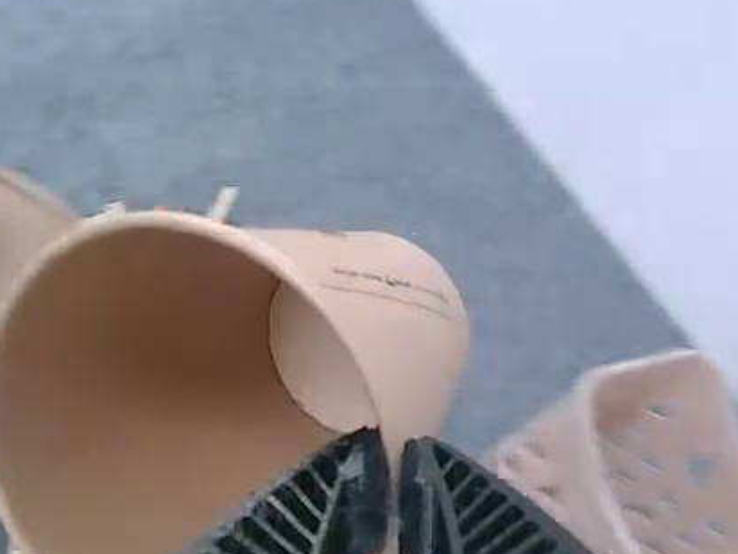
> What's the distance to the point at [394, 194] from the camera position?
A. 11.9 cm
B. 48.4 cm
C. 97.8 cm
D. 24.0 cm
B. 48.4 cm
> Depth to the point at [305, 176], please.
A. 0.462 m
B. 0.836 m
A. 0.462 m
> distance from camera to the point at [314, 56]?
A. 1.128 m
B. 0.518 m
B. 0.518 m
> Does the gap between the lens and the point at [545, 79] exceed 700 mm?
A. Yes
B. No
B. No
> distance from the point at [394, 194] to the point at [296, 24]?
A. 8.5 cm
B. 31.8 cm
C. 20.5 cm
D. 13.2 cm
D. 13.2 cm
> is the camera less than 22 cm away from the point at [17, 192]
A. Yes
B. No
B. No
